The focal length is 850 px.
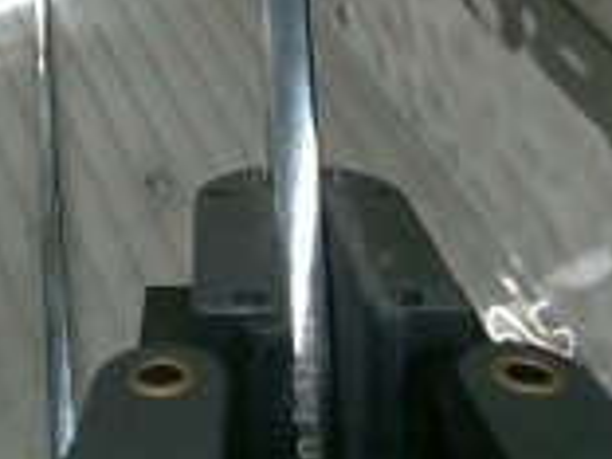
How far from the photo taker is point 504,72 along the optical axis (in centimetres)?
19.7

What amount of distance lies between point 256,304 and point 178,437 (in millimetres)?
18

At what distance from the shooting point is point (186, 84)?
0.246 meters

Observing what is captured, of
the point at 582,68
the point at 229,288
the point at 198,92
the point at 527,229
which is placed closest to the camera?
the point at 229,288

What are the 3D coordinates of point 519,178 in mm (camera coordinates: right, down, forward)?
(50, -12, 209)

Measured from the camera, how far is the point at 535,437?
0.064 metres

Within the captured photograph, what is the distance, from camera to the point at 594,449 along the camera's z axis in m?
0.063

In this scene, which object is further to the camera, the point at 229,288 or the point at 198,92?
the point at 198,92

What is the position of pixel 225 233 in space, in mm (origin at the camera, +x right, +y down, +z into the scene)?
(-9, 0, 89)

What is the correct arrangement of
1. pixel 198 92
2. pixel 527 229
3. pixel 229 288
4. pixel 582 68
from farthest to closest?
pixel 198 92
pixel 527 229
pixel 582 68
pixel 229 288

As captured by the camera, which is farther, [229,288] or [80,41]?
[80,41]

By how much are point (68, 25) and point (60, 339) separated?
4.14 inches

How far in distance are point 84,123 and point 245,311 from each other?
17.3 centimetres

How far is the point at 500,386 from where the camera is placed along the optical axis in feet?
0.233

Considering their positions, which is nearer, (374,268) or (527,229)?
(374,268)

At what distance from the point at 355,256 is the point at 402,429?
0.018m

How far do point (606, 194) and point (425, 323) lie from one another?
119mm

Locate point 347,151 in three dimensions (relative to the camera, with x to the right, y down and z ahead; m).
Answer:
(0.011, -0.022, 0.238)

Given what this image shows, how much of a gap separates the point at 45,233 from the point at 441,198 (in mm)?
105

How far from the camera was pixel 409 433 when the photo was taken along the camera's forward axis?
7.8cm

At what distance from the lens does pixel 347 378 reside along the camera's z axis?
0.278 ft

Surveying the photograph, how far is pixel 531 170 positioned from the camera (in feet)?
0.666

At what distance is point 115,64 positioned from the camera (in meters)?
0.248
